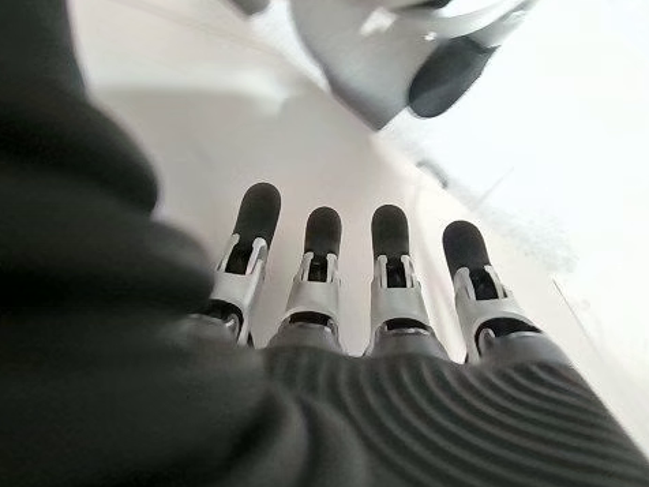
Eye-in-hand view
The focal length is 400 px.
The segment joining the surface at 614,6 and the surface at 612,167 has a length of 7.1 inches.
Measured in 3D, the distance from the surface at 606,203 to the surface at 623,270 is 3.5 inches.
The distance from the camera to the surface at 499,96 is 19.5 inches.
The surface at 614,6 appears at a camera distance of 17.1 inches.
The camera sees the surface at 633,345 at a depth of 20.2 inches.
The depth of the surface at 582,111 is 18.6 inches.
